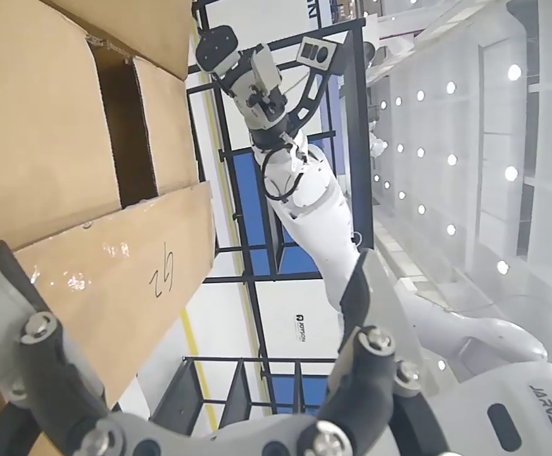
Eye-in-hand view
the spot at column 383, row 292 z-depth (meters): 0.1
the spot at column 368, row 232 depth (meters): 1.1
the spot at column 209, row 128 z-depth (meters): 3.1
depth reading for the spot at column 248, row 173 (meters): 3.2
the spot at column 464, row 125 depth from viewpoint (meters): 5.4
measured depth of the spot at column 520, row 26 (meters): 4.8
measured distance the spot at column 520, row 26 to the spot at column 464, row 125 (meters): 1.5
